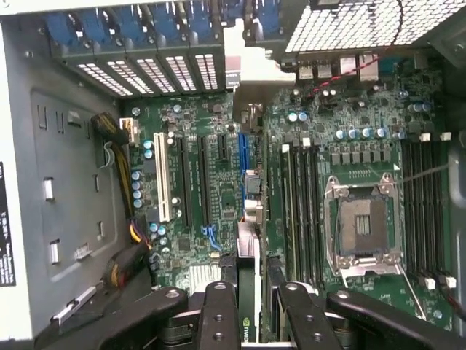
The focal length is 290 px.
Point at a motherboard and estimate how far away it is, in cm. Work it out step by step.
Pixel: (340, 149)
Edges: (133, 196), (446, 193)
Apparent size = sqrt((446 - 133)^2 + (196 - 193)^2) = 313 px
Real size ≈ 31.5 cm
Depth = focal length * real size / apparent size = 290 * 31.5 / 313 = 29.2 cm
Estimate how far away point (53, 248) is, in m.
0.171
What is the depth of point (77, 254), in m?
0.197
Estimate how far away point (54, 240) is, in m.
0.173
